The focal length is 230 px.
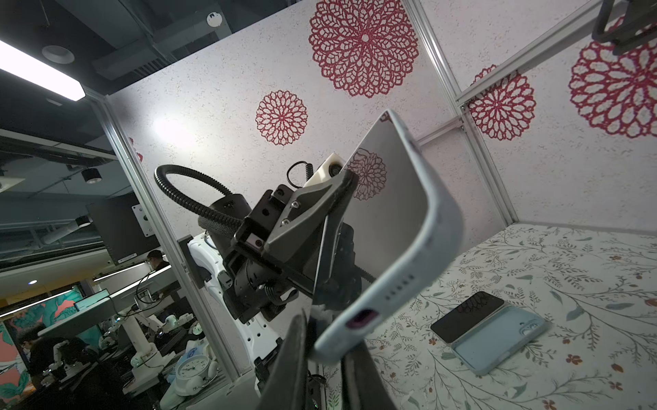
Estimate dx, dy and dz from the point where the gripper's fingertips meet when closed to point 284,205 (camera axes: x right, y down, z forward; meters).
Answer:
(-0.037, -0.047, 0.108)

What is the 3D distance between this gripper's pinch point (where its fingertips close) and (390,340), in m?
0.533

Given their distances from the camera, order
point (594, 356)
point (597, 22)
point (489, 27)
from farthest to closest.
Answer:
1. point (489, 27)
2. point (597, 22)
3. point (594, 356)

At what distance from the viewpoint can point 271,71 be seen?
0.746 meters

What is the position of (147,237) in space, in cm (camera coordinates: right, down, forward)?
(-63.1, 12.1, 81.3)

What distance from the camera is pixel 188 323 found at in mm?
1137

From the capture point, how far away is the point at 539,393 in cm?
30.7

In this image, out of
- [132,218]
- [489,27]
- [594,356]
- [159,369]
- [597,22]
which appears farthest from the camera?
[159,369]

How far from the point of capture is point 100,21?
6.304 ft

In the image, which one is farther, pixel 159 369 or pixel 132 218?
pixel 159 369

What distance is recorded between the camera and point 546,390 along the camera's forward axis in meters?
0.306

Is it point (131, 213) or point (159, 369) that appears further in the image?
point (159, 369)

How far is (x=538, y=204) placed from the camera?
2.241ft

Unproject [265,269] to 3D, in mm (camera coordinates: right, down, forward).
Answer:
(-55, 57, 206)

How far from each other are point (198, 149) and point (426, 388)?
31.73 inches

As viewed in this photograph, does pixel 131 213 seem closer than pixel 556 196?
No

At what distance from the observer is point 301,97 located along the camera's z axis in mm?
754

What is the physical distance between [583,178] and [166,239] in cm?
112.7

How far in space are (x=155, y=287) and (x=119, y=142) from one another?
47.3 cm

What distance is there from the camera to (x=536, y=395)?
1.006 ft

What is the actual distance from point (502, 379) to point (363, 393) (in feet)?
1.424

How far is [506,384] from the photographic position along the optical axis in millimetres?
335

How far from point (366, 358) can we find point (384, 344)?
1.801 feet

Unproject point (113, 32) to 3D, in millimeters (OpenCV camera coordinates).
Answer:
(-1888, -1396, 2031)

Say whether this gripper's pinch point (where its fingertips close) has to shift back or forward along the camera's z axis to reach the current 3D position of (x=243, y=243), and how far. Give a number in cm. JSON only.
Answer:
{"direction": "forward", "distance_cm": 9.0}

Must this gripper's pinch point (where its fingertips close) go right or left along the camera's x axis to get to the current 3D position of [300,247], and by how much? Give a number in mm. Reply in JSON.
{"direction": "left", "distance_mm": 20}

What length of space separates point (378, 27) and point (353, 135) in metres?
0.351
